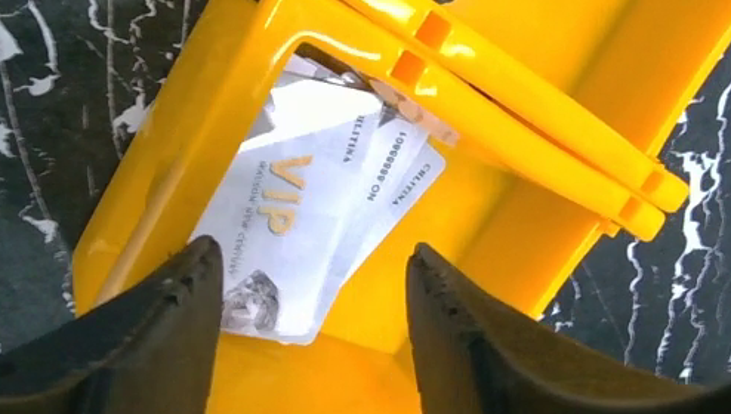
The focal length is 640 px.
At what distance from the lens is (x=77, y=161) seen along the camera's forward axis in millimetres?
194

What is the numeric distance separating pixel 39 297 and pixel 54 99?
2.74 inches

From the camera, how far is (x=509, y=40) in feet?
0.748

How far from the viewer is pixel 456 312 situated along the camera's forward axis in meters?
0.098

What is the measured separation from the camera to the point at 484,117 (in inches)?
6.06

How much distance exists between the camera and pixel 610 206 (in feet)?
0.610

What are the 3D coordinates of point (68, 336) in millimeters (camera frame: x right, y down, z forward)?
(-40, 17, 84)

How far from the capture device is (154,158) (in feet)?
0.539

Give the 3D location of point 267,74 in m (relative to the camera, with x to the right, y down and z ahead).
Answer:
(-0.021, -0.028, 0.131)

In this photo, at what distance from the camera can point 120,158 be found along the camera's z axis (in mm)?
199

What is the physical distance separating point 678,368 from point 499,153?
0.294 m

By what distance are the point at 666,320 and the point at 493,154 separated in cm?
25.1

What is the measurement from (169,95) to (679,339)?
0.326 metres

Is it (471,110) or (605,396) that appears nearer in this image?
(605,396)

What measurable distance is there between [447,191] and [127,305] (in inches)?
6.51

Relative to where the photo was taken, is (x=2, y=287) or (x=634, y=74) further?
(x=634, y=74)

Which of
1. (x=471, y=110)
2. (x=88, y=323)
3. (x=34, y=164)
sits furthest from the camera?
(x=34, y=164)

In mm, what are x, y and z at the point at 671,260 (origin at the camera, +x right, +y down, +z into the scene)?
(157, 27, 342)

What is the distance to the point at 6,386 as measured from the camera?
0.205 feet

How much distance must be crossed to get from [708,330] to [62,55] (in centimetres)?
37.2

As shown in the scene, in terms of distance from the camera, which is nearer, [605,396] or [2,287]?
[605,396]

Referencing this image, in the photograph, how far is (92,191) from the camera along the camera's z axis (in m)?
0.200

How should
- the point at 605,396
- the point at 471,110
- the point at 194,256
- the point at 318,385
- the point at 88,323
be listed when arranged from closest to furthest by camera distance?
the point at 605,396 < the point at 88,323 < the point at 194,256 < the point at 471,110 < the point at 318,385
